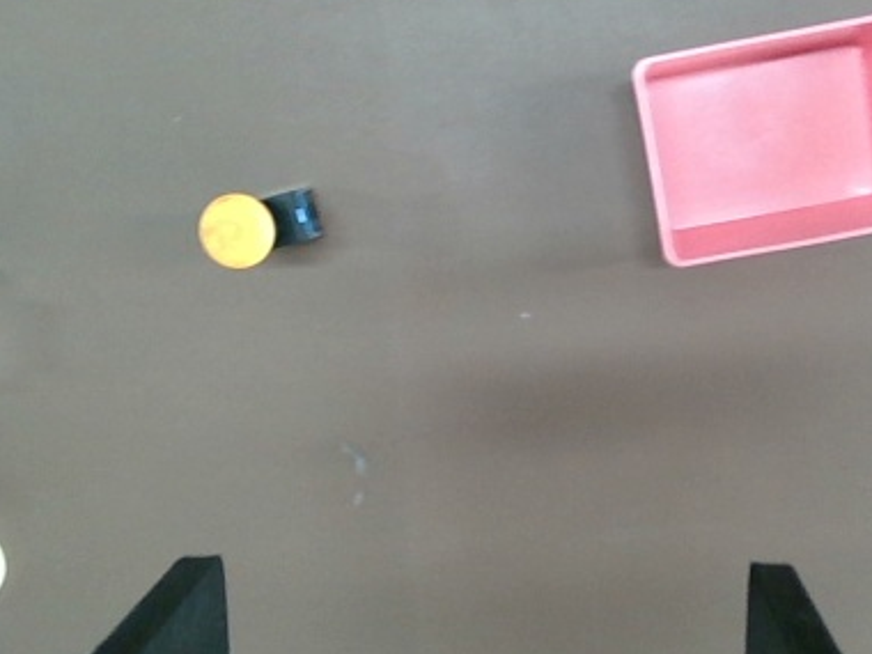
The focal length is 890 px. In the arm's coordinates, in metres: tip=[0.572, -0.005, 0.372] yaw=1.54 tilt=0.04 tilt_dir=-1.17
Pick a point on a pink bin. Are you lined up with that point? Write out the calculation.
Pink bin: at (790, 138)
Going straight down, the gripper lands at: (553, 278)
Gap right in the picture ≈ 0.140 m
Gap up in the picture ≈ 0.082 m
Picture right, in the arm's axes = (cos(yaw), sin(yaw)) = (cos(1.54), sin(1.54)) = (0.031, 1.000)
Picture up, in the arm's axes = (-sin(yaw), cos(yaw)) = (-1.000, 0.031)
Move = gap right × picture right + gap up × picture up = 0.140 × (0.031, 1.000) + 0.082 × (-1.000, 0.031) = (-0.078, 0.143) m
New position = tip + move = (0.572, -0.005) + (-0.078, 0.143) = (0.494, 0.138) m
Length of the move = √((-0.078)² + 0.143²) = 0.163 m
Lined up (within 0.02 m)? 0.163 ≥ 0.02, so no
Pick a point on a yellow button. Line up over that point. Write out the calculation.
Yellow button: at (239, 235)
Going straight down, the gripper lands at: (553, 278)
Gap right in the picture ≈ -0.161 m
Gap up in the picture ≈ 0.036 m
Picture right, in the arm's axes = (cos(yaw), sin(yaw)) = (cos(1.54), sin(1.54)) = (0.031, 1.000)
Picture up, in the arm's axes = (-sin(yaw), cos(yaw)) = (-1.000, 0.031)
Move = gap right × picture right + gap up × picture up = -0.161 × (0.031, 1.000) + 0.036 × (-1.000, 0.031) = (-0.041, -0.160) m
New position = tip + move = (0.572, -0.005) + (-0.041, -0.160) = (0.531, -0.165) m
Length of the move = √((-0.041)² + (-0.160)²) = 0.165 m
Lined up to begin with (within 0.02 m)? 0.165 ≥ 0.02, so no
